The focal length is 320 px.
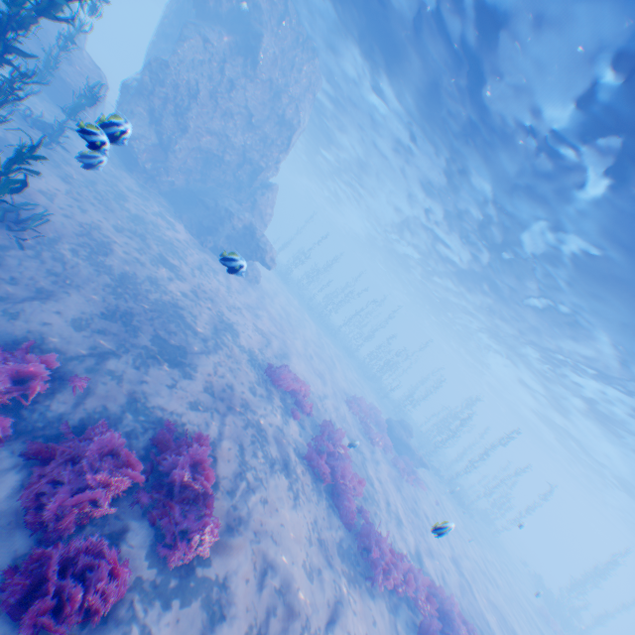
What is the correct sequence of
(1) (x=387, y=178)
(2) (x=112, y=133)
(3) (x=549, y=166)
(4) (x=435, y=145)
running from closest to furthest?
(2) (x=112, y=133)
(3) (x=549, y=166)
(4) (x=435, y=145)
(1) (x=387, y=178)

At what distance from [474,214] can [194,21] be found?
59.3ft

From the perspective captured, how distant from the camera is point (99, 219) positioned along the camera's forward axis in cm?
1073

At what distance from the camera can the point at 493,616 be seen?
48.1 ft

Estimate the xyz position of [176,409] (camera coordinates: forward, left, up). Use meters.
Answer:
(7.50, 3.34, -2.17)

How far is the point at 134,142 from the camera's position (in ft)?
53.6

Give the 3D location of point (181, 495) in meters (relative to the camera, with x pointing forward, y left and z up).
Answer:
(5.61, 2.41, -3.15)

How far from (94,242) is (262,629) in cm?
1049

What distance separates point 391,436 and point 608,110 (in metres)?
20.2

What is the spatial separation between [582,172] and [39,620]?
15.5 m

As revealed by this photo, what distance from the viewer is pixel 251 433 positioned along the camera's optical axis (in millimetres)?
8945

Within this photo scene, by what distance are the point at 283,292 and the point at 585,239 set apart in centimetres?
2386

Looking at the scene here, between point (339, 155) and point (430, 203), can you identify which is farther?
point (339, 155)

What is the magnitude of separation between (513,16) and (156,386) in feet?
43.8

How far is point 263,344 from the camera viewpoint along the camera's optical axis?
1520 cm

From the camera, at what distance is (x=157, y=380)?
7.82 metres

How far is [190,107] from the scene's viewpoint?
54.3 ft

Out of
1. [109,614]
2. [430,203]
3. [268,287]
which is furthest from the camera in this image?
[268,287]

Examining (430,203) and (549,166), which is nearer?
(549,166)

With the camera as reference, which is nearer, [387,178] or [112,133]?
[112,133]

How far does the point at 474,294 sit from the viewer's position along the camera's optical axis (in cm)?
2673

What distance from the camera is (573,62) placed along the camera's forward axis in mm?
8062

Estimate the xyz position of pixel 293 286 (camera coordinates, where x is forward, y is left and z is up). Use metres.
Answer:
(39.88, 3.05, 3.93)
